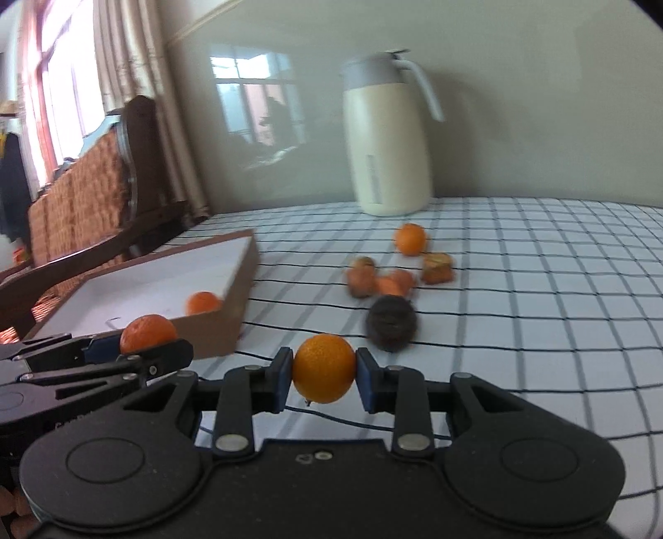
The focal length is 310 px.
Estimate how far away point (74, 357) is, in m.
0.145
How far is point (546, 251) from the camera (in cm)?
29.4
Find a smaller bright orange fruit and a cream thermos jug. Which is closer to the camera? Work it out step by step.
Smaller bright orange fruit: pixel (410, 238), depth: about 33.8 cm
Cream thermos jug: pixel (385, 137), depth: about 42.4 cm
Depths: 33.8 < 42.4
Answer: smaller bright orange fruit
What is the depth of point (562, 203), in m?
0.405
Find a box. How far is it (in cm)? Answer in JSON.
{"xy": [157, 283], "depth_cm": 43.2}
